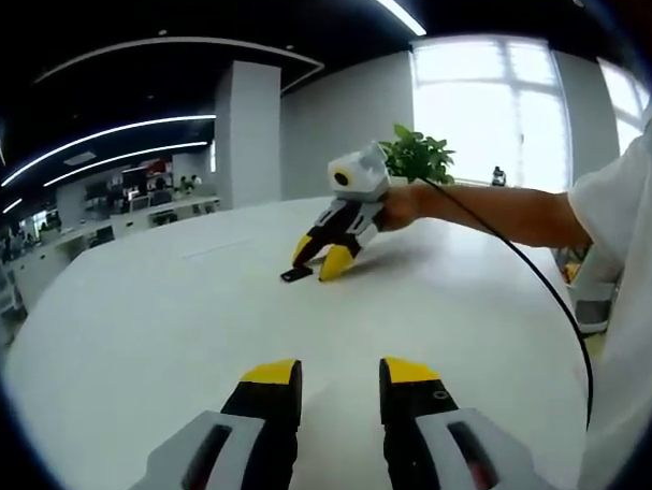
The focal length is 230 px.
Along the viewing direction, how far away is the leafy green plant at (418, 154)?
approximately 0.83 m
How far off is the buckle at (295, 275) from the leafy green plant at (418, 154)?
approximately 0.81 m
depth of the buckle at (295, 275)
approximately 0.28 m
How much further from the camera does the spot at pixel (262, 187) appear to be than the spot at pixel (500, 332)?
approximately 2.58 m
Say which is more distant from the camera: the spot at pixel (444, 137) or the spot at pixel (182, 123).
the spot at pixel (182, 123)
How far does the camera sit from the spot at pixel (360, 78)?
approximately 2.53 m
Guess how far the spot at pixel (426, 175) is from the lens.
approximately 0.84 m
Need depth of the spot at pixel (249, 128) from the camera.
approximately 2.46 m
